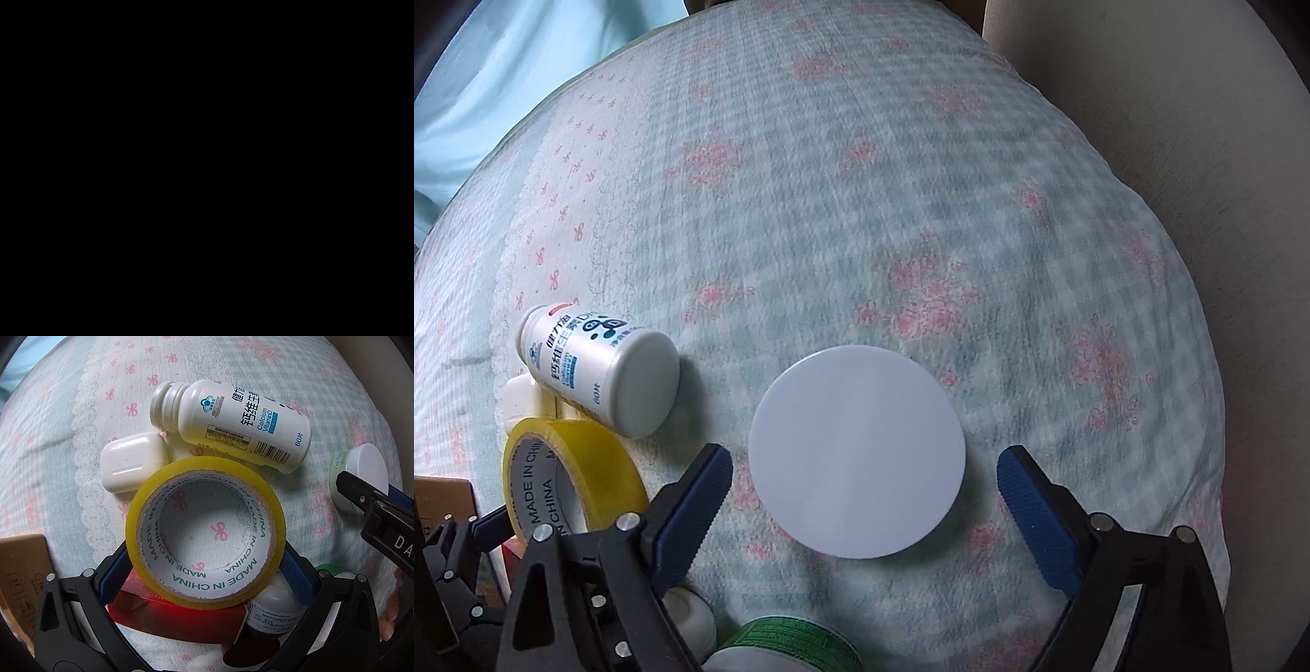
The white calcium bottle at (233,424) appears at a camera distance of 0.082 m.
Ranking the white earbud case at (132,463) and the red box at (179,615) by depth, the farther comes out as the white earbud case.
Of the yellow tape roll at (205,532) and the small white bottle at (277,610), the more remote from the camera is the yellow tape roll.
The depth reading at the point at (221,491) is 0.120 m.
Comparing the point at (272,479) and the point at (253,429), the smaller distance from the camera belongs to the point at (253,429).
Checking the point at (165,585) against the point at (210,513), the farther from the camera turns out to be the point at (210,513).
